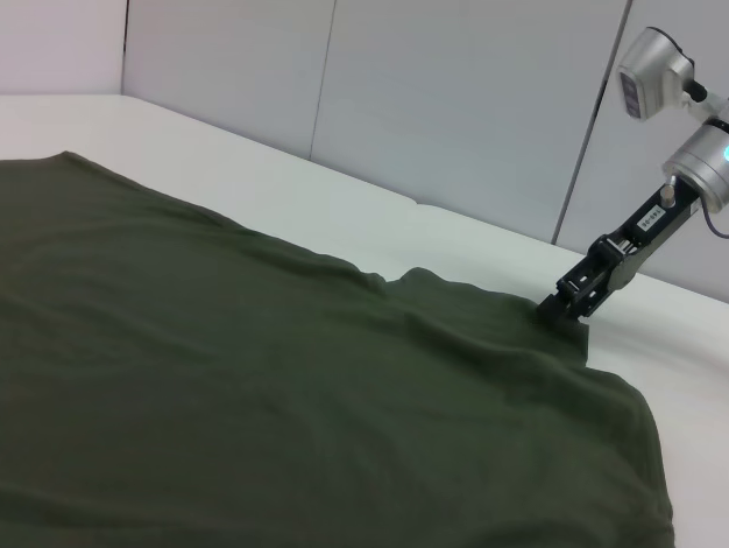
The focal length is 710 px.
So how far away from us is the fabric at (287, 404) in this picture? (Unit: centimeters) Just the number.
43.3
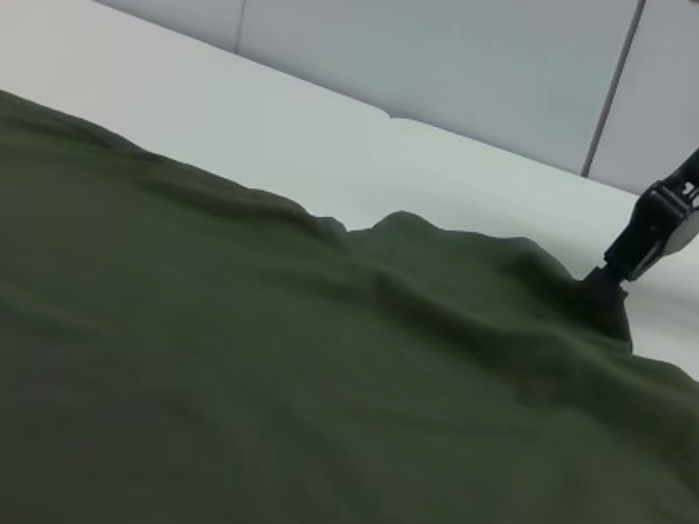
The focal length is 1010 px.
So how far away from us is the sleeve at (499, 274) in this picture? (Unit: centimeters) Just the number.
62.9
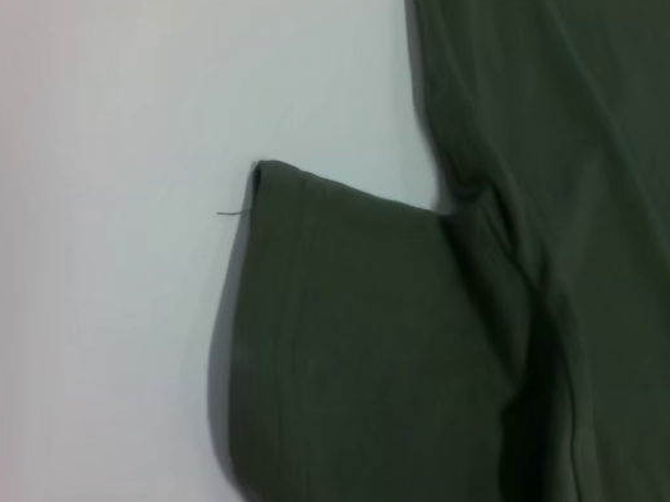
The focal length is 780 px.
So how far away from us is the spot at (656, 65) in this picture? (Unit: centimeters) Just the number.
39.0
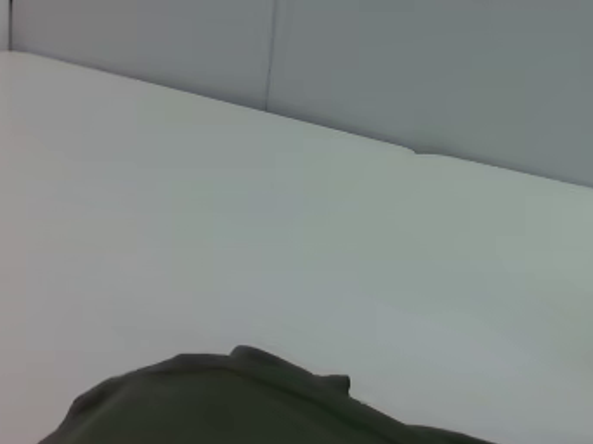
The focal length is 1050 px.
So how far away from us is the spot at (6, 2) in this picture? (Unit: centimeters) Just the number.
127.3
